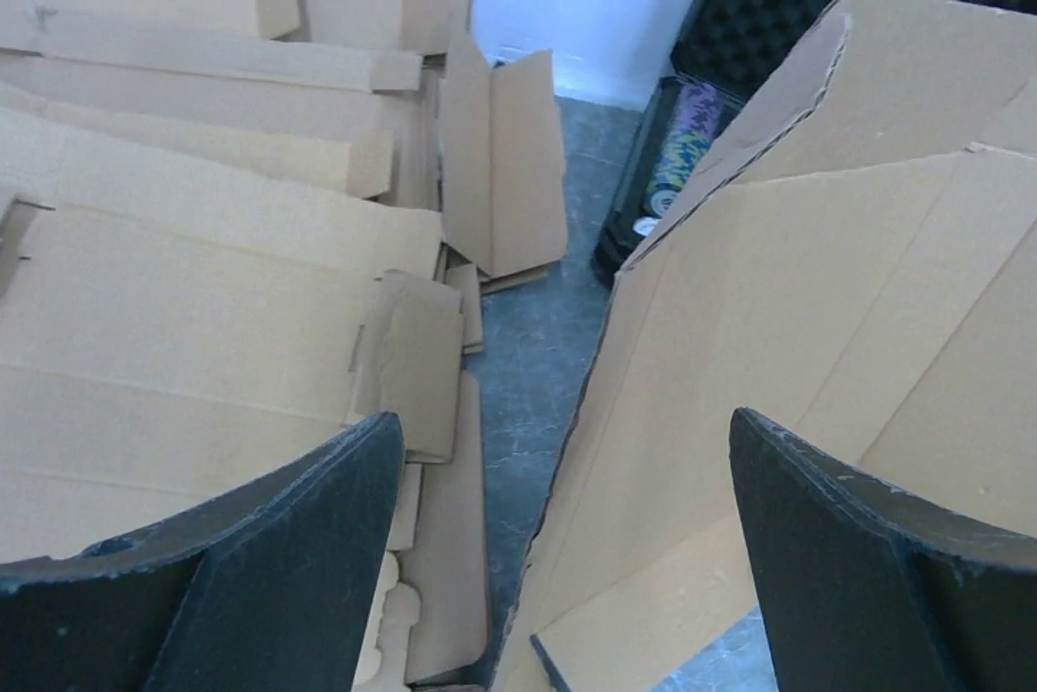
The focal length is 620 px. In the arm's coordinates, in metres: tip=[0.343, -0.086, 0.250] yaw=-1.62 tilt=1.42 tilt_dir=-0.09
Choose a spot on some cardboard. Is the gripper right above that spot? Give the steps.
Cardboard: at (66, 35)
Going straight down, the gripper lands at: (462, 580)
Error right in the image ≈ -0.273 m
Error up in the image ≈ 0.303 m
Image right, in the arm's axes = (cos(yaw), sin(yaw)) = (cos(-1.62), sin(-1.62)) = (-0.049, -0.999)
Image up, in the arm's axes = (-sin(yaw), cos(yaw)) = (0.999, -0.049)
Move = error right × image right + error up × image up = -0.273 × (-0.049, -0.999) + 0.303 × (0.999, -0.049) = (0.316, 0.258) m
Goal = tip + move = (0.343, -0.086) + (0.316, 0.258) = (0.659, 0.172) m
Length of the move = √(0.316² + 0.258²) = 0.408 m
Lined up (within 0.02 m)? 0.408 ≥ 0.02, so no
